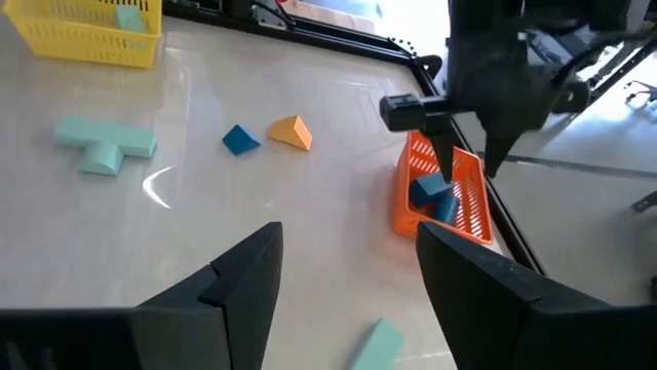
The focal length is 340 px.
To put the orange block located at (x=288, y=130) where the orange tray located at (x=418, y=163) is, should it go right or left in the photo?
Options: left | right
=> right
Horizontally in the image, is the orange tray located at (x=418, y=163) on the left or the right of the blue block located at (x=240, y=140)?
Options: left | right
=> right
